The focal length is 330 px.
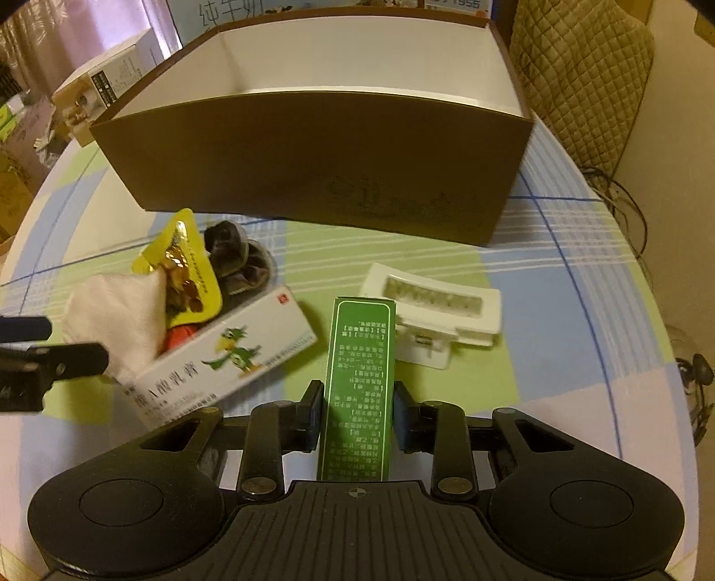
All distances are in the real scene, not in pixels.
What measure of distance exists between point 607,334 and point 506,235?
0.372 ft

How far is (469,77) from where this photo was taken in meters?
0.312

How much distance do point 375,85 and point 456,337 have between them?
0.346m

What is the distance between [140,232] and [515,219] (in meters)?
0.352

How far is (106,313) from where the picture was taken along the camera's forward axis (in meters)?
0.174

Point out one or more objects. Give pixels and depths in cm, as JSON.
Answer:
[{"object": "white plastic case", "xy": [434, 313], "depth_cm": 19.0}, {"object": "big brown box", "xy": [313, 170], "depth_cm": 20.9}, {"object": "tall green box", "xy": [362, 349], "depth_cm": 13.6}, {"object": "green cartoon bird", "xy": [233, 353], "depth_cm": 18.1}]

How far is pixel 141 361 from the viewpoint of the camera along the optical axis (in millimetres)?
186

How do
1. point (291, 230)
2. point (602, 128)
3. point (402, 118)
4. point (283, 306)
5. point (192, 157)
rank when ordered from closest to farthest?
point (402, 118) < point (283, 306) < point (192, 157) < point (291, 230) < point (602, 128)

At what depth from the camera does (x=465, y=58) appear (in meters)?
0.290

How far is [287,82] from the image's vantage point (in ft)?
1.212

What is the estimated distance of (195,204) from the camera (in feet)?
0.880

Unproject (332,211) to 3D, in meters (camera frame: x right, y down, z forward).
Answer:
(-0.019, -0.074, 0.245)

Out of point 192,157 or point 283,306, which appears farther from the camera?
point 192,157

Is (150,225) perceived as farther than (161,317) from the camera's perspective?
Yes

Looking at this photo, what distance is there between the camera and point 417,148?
0.176 metres

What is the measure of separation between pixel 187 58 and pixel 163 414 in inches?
14.82

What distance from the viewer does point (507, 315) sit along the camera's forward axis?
0.707 feet

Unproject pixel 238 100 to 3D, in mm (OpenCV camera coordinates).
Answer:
(-71, -125, 162)
